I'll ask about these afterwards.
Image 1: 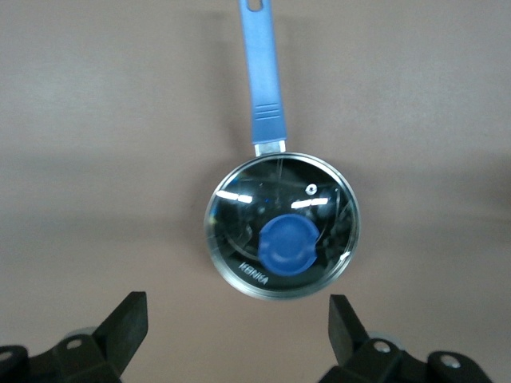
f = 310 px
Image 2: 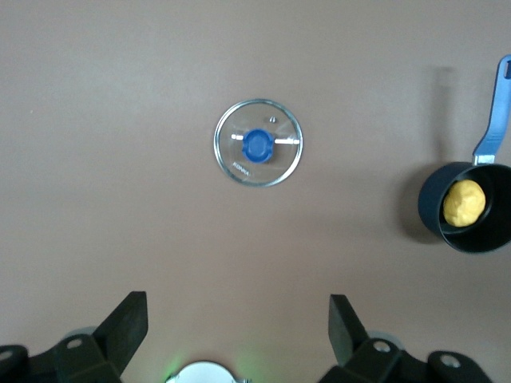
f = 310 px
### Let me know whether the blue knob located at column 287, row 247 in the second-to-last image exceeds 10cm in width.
no

